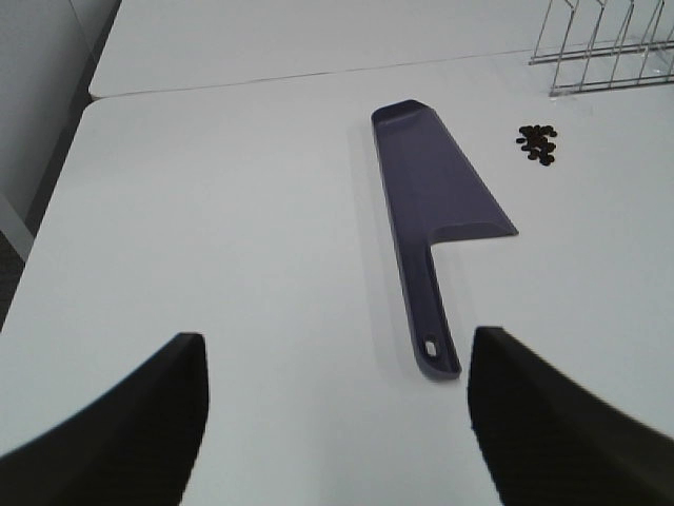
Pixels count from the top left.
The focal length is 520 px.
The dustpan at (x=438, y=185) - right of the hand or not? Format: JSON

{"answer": true}

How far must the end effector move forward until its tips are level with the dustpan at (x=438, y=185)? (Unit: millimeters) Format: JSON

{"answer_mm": 400}

